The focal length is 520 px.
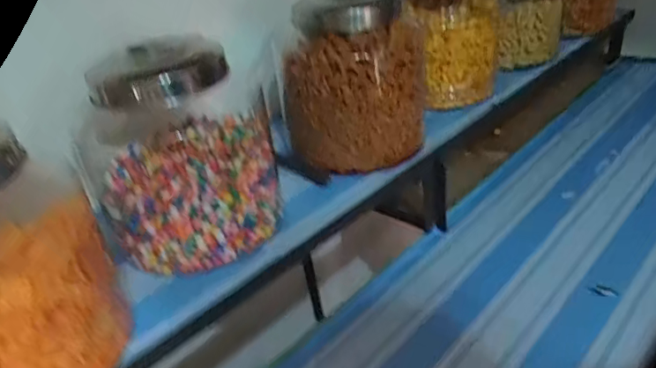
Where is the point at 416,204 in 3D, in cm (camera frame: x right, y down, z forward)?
(18.6, 4.3, 108.8)

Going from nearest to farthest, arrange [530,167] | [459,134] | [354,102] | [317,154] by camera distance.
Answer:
[354,102] < [317,154] < [530,167] < [459,134]

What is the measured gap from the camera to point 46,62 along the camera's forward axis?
1.179 metres

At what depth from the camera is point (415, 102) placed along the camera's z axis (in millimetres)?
977

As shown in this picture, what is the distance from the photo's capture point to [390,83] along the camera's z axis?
84.9 centimetres

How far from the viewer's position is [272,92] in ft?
3.215

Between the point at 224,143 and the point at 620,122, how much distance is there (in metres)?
0.979

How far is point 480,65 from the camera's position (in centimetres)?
116.7

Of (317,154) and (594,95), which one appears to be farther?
(594,95)

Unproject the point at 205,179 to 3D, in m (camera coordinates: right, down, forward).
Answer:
(-0.174, -0.007, 0.736)

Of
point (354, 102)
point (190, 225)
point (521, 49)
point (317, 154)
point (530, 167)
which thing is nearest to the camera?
point (190, 225)

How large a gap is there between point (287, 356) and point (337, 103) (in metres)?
0.433

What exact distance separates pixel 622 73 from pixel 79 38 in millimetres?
1515

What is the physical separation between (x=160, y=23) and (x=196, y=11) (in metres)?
0.097

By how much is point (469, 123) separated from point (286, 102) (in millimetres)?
437

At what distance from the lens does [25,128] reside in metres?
1.238

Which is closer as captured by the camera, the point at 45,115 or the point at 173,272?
the point at 173,272

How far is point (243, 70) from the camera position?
1.043 metres

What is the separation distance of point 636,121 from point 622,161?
0.593 ft

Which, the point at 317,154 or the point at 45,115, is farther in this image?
the point at 45,115

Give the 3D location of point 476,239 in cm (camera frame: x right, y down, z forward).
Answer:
(28.7, 10.8, 100.4)

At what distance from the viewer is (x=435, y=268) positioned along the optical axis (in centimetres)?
97.8

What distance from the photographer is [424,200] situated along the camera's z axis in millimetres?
1082
